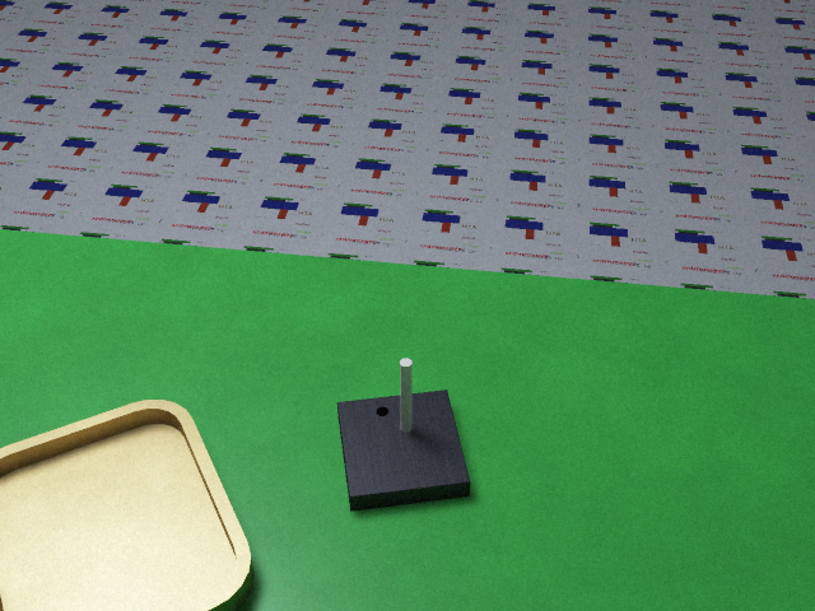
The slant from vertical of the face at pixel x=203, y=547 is 90°.
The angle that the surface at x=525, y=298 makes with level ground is 0°.
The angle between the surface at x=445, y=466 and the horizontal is 0°.
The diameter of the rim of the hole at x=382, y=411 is 0.008 metres.
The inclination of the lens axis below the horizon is 42°.
